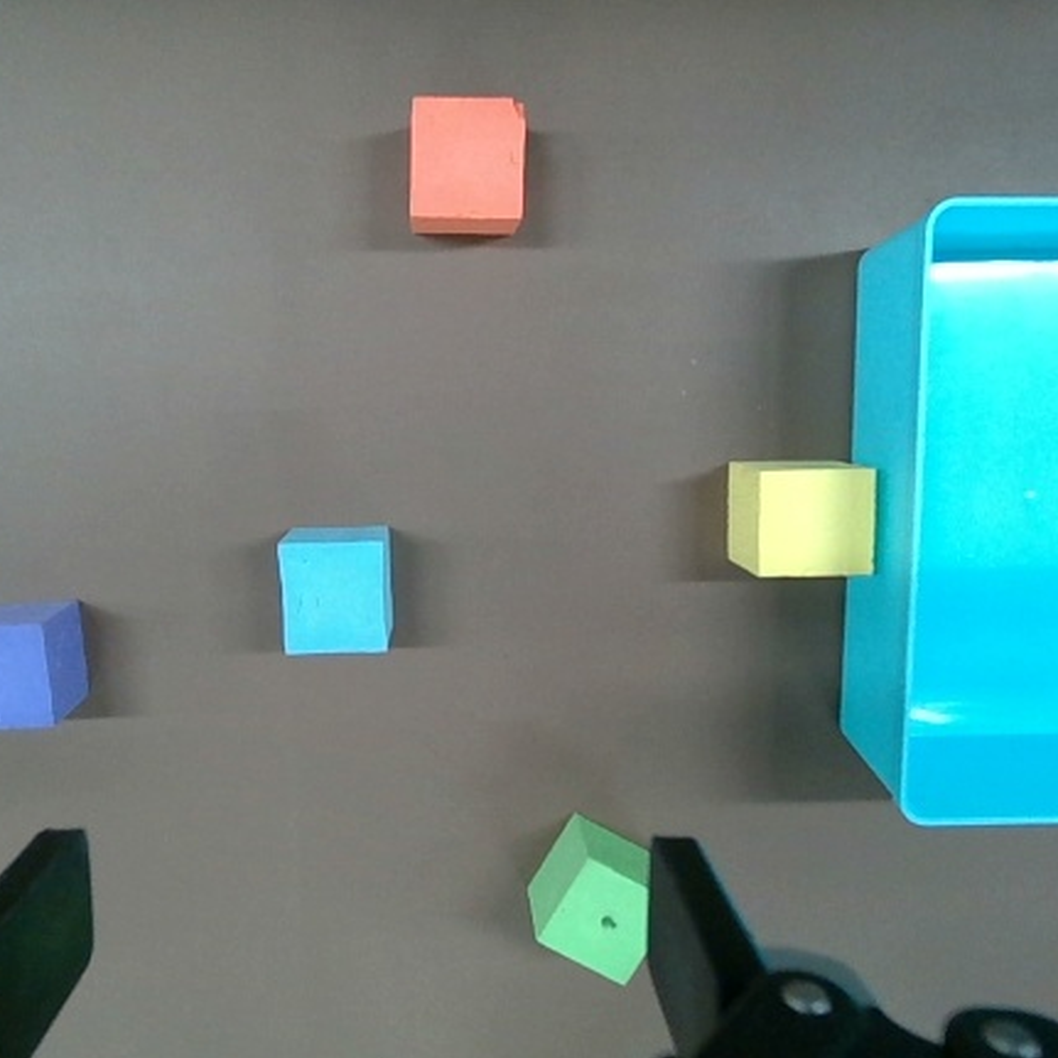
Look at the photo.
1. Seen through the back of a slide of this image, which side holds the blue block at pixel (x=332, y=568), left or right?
right
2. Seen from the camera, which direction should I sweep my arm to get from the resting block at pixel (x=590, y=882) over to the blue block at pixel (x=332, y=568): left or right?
left
